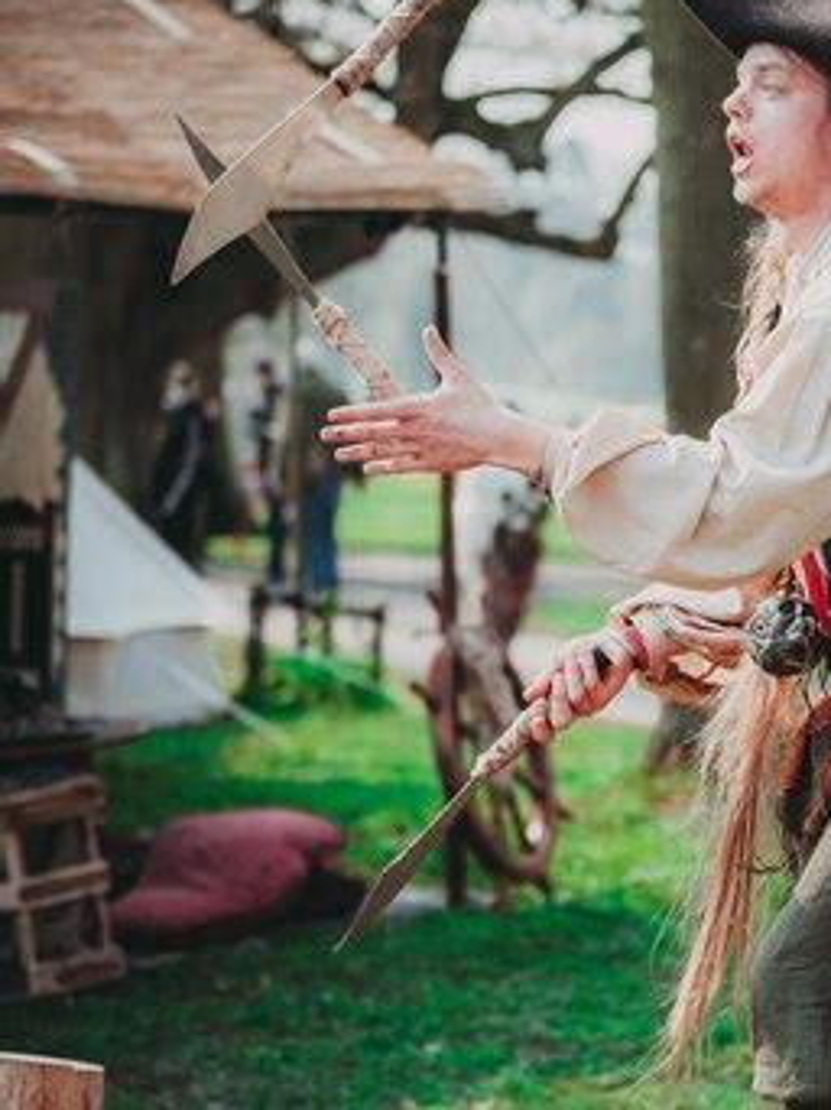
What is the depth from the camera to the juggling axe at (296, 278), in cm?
316.6
